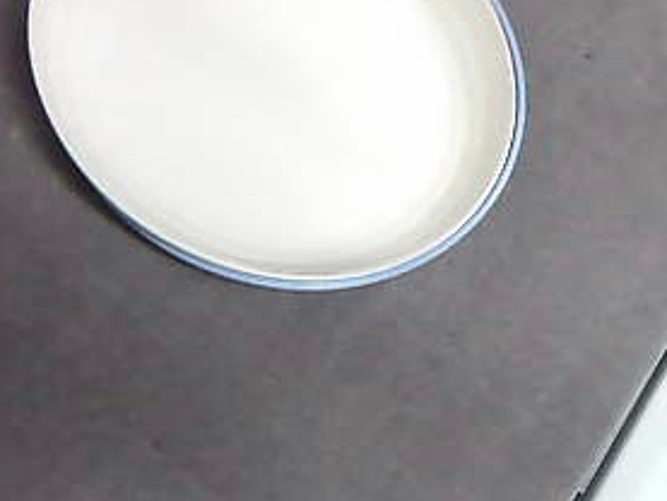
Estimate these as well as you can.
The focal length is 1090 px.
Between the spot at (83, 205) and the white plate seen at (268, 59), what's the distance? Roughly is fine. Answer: 10 cm
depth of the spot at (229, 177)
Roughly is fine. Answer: 46 cm
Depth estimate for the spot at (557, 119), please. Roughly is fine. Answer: 51 cm
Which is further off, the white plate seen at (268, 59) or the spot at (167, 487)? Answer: the white plate seen at (268, 59)
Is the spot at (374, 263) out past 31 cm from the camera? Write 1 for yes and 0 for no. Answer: 1
